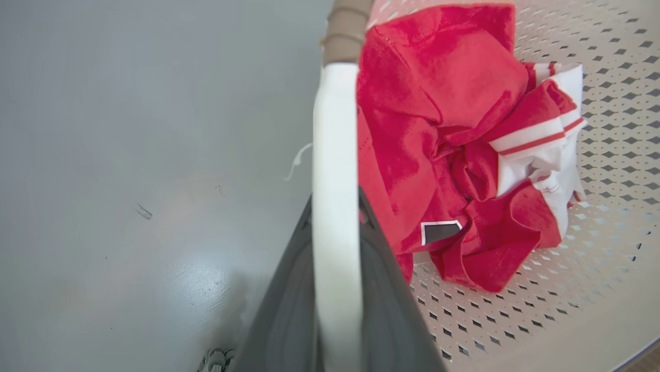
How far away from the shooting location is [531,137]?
142 millimetres

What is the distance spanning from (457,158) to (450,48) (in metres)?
0.078

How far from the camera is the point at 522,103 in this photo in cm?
14.2

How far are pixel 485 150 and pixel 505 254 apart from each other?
0.084 meters

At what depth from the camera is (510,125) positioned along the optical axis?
145 mm

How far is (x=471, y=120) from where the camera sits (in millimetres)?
131

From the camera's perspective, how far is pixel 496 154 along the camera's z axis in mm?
159

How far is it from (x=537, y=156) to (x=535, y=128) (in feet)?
0.073

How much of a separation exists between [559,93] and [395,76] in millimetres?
104

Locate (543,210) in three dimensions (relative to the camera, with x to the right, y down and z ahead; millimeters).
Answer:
(157, 23, 180)

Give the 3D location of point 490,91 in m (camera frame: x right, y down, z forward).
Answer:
(0.086, -0.046, 0.132)

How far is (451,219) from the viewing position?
0.590 feet

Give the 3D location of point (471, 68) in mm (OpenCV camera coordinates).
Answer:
(73, -56, 127)

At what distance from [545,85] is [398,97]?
0.094 metres

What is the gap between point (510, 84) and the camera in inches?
5.41

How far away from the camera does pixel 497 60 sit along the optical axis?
13.2 centimetres

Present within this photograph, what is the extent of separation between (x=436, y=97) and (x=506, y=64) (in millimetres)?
52

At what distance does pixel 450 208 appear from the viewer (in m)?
0.178
